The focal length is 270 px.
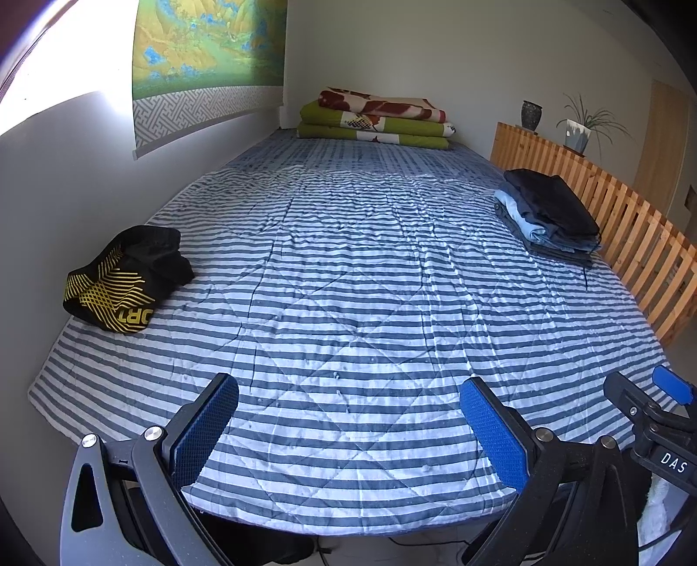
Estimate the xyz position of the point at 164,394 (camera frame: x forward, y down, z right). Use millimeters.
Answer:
(266, 124, -240)

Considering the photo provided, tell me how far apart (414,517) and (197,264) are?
20.63 inches

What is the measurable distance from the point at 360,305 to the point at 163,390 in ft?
1.01

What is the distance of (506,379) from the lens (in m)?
0.31

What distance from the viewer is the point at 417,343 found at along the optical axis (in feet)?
1.15

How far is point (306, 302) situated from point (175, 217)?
0.51 m

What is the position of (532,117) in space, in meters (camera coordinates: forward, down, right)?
(0.987, -1.001, 1.007)

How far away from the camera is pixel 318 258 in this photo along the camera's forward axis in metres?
0.48

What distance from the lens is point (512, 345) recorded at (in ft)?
1.16

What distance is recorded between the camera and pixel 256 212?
0.61 m

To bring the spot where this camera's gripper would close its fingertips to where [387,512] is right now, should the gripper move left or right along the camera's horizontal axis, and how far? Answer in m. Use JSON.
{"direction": "right", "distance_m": 0.034}

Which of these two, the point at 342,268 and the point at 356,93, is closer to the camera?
the point at 342,268

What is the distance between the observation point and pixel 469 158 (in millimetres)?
1300

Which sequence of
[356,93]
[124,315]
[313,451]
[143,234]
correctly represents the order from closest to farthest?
[313,451]
[124,315]
[143,234]
[356,93]

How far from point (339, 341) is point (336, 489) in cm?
18.5

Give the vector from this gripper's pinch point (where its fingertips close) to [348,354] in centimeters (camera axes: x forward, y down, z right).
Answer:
(20.3, 3.7, -0.4)

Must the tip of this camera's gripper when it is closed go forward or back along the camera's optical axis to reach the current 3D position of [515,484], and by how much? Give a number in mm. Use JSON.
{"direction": "back", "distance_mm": 74}

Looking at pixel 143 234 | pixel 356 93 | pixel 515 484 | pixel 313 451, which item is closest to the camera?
pixel 515 484

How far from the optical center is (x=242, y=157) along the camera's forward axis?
1.04 meters

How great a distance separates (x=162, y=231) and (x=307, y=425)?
40.2cm

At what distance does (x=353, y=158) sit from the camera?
103.8 centimetres

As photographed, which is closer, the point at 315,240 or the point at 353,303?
the point at 353,303

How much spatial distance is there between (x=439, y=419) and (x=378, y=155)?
115.1cm

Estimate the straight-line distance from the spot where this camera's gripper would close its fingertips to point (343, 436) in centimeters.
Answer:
17.2

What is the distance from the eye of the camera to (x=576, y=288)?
0.46 metres

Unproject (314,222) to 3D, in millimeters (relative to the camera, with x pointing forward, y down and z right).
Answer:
(572, -164, -83)

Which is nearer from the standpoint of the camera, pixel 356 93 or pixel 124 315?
pixel 124 315
